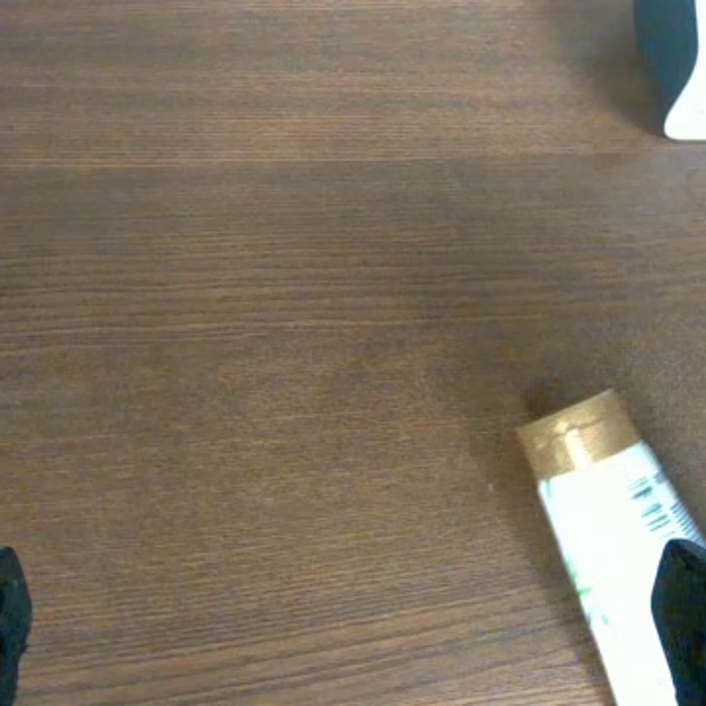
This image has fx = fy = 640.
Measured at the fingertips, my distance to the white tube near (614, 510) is 21.4 centimetres.
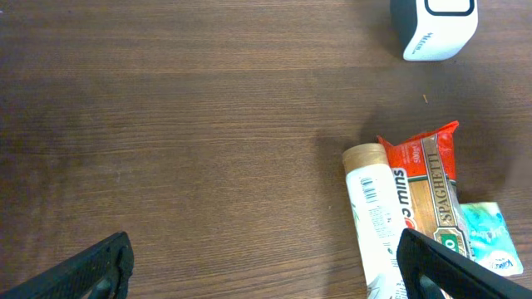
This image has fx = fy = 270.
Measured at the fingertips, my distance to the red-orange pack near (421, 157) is 26.3 centimetres.
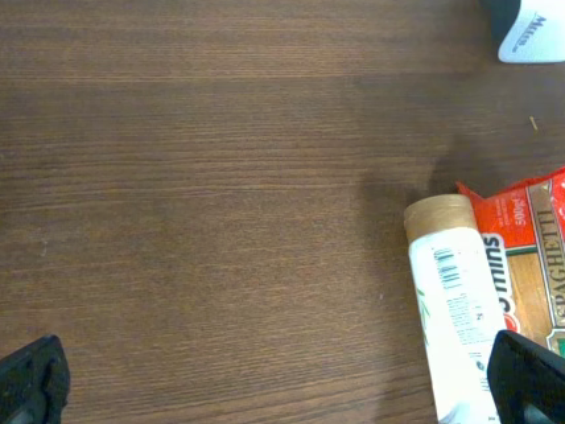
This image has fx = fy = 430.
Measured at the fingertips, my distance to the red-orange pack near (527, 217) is 26.2 centimetres.
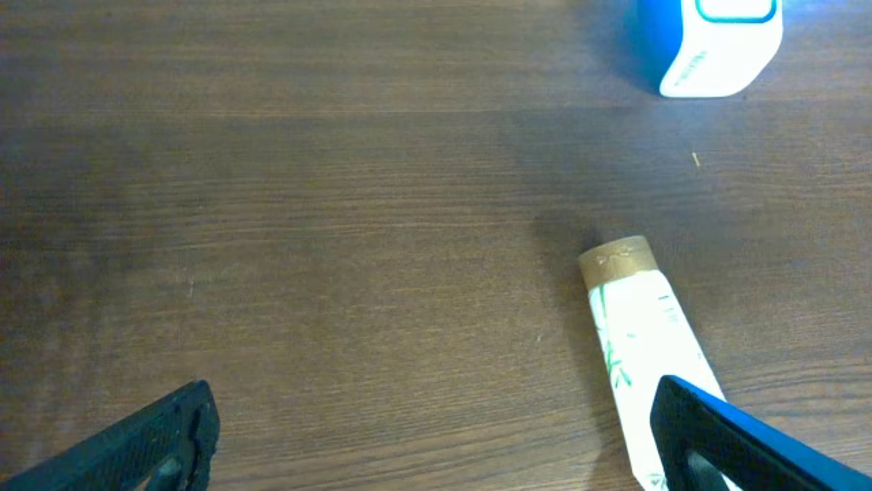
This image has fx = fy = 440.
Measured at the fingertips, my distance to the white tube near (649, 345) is 22.2 centimetres.
